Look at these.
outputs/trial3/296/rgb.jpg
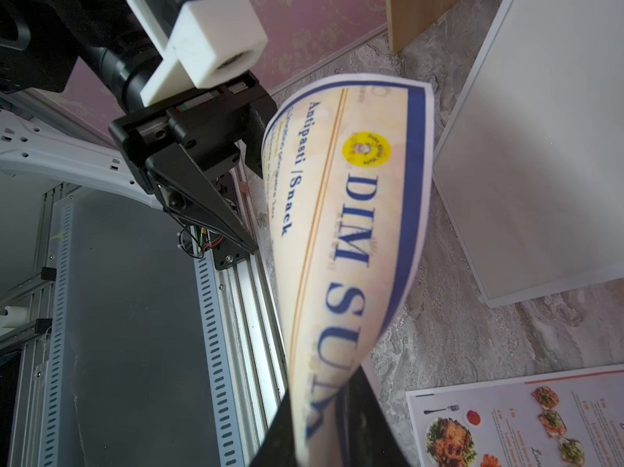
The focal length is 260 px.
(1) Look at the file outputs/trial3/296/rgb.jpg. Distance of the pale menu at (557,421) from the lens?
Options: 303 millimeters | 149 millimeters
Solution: 303 millimeters
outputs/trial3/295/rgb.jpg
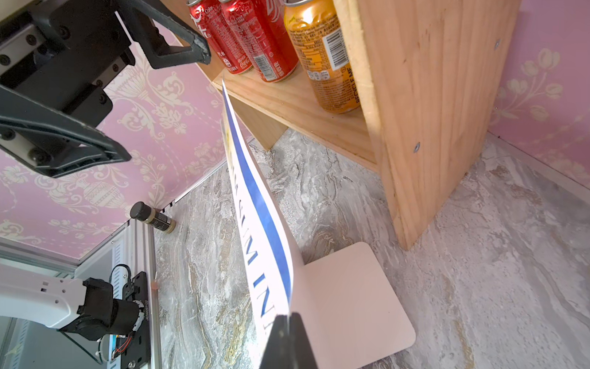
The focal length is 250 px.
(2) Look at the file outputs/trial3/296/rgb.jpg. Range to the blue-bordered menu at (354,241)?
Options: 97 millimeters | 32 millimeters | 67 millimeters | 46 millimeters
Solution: 67 millimeters
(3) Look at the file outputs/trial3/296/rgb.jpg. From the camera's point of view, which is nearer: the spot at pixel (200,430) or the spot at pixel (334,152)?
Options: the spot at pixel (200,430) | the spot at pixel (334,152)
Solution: the spot at pixel (334,152)
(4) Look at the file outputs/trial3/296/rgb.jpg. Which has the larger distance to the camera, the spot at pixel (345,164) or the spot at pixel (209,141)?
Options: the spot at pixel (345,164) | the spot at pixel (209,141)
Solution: the spot at pixel (209,141)
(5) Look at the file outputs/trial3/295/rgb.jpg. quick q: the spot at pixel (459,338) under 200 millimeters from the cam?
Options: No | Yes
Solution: No
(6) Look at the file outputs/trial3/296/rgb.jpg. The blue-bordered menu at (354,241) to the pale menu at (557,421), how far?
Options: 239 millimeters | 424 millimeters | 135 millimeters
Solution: 424 millimeters
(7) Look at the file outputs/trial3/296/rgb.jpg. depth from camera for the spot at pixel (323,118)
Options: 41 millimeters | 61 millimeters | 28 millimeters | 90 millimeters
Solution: 90 millimeters
